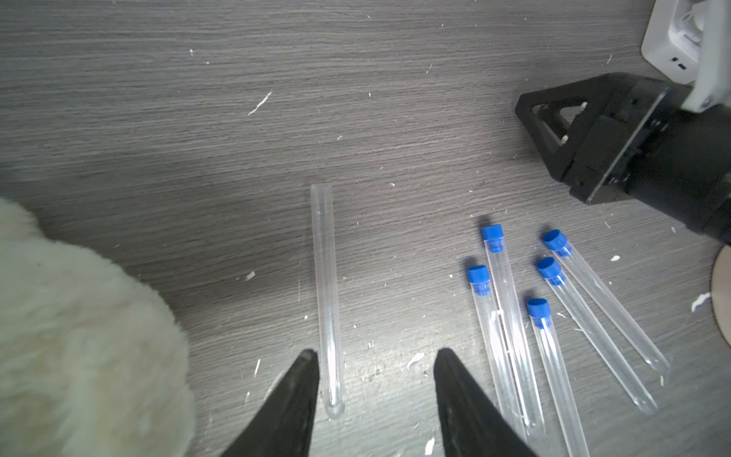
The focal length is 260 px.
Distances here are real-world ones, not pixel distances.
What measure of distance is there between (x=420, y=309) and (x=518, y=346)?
0.089 metres

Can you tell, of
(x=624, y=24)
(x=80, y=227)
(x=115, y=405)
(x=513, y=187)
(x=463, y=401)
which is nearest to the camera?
(x=463, y=401)

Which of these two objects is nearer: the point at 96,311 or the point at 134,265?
the point at 96,311

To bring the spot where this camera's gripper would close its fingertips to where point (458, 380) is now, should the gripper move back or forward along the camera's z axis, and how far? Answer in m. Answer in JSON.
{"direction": "back", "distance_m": 0.020}

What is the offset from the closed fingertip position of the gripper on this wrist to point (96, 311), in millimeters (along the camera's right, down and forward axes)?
(-106, -18, 3)

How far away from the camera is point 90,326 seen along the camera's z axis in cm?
9.4

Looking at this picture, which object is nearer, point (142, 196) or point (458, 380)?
point (458, 380)

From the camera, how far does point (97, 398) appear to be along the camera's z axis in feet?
0.292

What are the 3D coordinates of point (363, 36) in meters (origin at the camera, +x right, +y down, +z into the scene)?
(-0.005, -0.141, 0.208)

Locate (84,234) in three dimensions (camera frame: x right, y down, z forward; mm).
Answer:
(-178, 8, 158)

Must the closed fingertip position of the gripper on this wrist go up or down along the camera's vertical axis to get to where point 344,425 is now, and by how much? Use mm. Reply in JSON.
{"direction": "down", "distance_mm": 83}

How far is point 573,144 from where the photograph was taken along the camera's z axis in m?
0.167

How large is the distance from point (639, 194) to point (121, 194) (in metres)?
0.323

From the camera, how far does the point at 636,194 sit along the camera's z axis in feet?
0.513

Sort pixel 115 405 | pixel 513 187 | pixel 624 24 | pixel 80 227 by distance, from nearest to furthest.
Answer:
pixel 115 405, pixel 80 227, pixel 513 187, pixel 624 24

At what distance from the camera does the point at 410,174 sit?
20.5cm

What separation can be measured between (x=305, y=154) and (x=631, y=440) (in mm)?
359

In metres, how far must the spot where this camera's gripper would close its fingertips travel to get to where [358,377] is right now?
0.103

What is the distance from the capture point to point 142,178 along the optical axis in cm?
16.7

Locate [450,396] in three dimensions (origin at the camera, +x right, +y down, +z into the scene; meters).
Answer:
(0.025, 0.050, 0.078)

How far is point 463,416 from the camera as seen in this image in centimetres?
6.7

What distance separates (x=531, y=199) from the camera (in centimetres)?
22.5

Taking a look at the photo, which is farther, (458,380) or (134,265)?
(134,265)

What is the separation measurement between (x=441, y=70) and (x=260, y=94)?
0.149 metres

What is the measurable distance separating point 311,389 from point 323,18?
0.236 metres

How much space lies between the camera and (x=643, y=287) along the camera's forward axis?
241mm

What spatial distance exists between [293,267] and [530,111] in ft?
0.718
